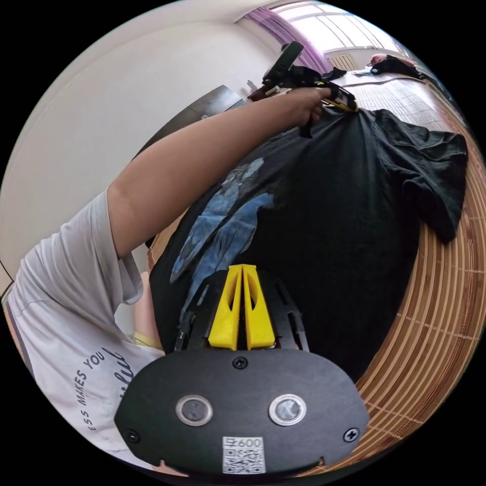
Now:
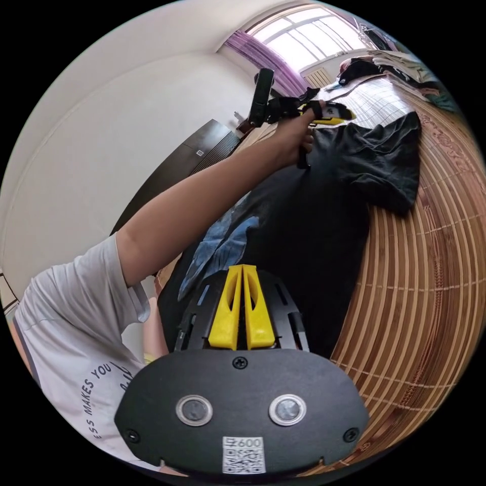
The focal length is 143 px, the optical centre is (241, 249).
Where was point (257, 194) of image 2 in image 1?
[273, 165]
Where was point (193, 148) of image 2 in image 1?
[199, 112]
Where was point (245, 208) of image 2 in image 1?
[256, 182]
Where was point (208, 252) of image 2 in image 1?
[207, 230]
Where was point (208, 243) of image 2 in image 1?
[207, 219]
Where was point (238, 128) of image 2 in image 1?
[249, 97]
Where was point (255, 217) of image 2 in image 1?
[269, 195]
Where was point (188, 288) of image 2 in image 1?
[182, 270]
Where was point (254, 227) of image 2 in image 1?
[268, 208]
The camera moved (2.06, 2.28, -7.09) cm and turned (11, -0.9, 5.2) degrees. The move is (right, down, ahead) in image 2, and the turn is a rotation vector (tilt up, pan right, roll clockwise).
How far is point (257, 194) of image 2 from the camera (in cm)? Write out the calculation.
Match in image 1: (273, 165)
Lens distortion: too large to triangulate
Depth ~ 47.1 cm
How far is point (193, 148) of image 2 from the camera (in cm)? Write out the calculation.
Match in image 1: (199, 112)
Lens distortion: too large to triangulate
Depth ~ 170.4 cm
